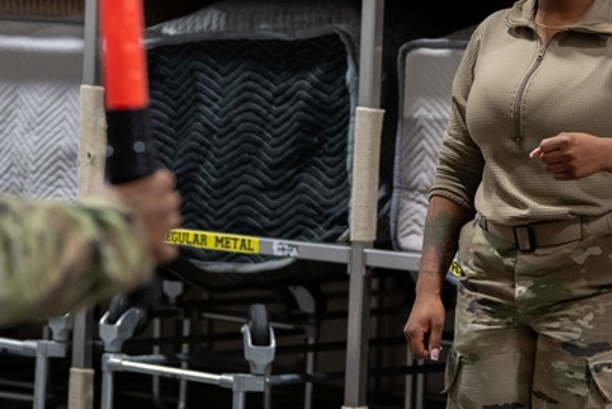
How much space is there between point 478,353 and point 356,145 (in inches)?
55.1

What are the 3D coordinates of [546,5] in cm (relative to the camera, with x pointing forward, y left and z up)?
(427, -49, 41)

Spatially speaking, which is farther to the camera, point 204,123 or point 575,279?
point 204,123

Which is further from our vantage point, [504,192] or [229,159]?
[229,159]

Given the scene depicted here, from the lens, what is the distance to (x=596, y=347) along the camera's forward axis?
4.18m

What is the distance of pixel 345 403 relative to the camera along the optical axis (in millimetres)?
5674

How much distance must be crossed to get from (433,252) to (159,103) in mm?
1829

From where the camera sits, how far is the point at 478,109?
4.30 metres

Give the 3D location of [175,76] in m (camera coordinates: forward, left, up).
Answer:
(6.02, 0.38, 0.37)

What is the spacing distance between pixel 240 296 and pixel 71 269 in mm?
6164

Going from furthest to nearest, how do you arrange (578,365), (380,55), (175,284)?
(175,284) → (380,55) → (578,365)

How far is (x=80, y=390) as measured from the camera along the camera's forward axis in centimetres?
628

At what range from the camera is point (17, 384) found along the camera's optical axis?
329 inches

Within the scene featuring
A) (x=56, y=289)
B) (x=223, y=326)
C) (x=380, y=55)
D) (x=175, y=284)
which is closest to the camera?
(x=56, y=289)

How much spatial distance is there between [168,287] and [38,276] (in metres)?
5.57

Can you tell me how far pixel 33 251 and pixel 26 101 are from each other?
4.75 meters

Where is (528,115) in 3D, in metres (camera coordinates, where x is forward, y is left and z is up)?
(4.20, -0.45, 0.18)

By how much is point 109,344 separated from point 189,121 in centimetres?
71

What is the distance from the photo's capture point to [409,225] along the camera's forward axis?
5.58m

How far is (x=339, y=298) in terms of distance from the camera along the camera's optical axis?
8804 mm

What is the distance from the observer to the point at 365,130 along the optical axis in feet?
18.3

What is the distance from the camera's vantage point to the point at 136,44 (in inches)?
73.5

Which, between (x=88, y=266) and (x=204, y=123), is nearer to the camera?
(x=88, y=266)
